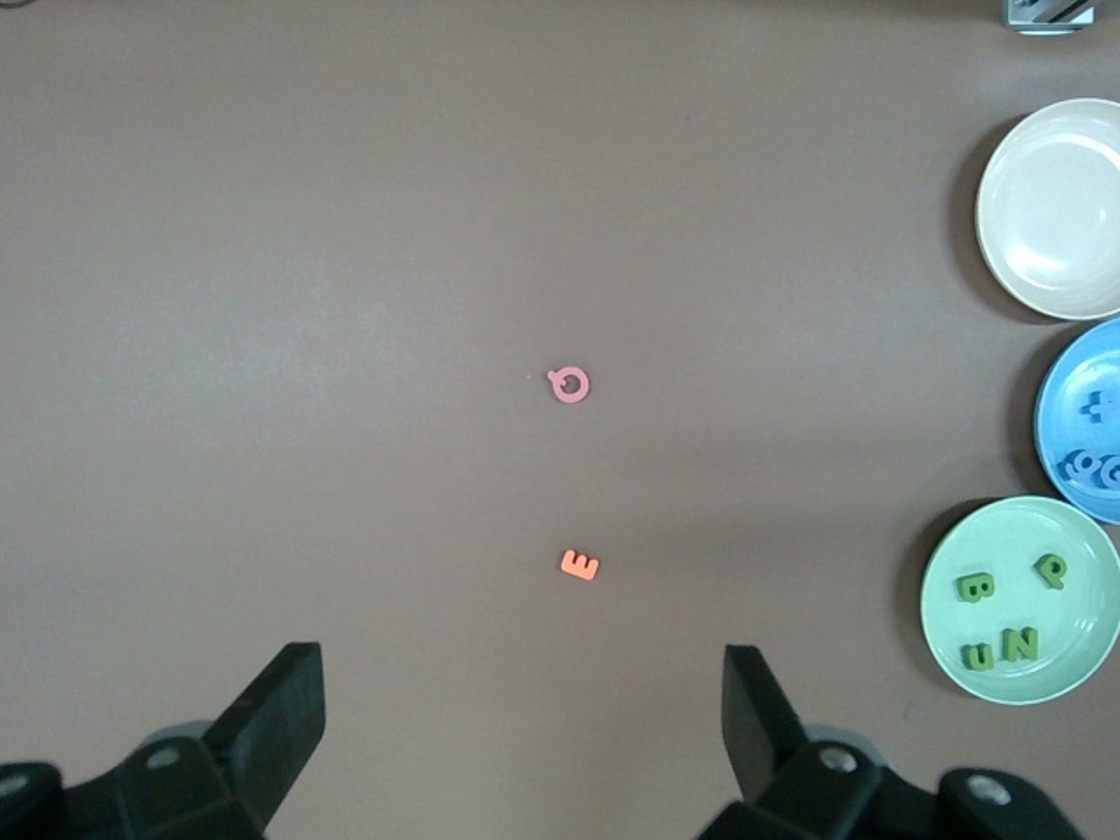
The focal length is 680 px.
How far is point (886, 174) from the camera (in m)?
0.631
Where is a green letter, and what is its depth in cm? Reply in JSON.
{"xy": [973, 587], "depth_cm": 64.4}
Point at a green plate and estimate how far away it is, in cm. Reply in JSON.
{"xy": [1021, 587], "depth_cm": 65.2}
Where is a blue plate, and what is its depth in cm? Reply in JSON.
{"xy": [1078, 398], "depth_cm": 64.2}
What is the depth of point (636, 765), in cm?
64.7
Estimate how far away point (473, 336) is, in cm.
61.9
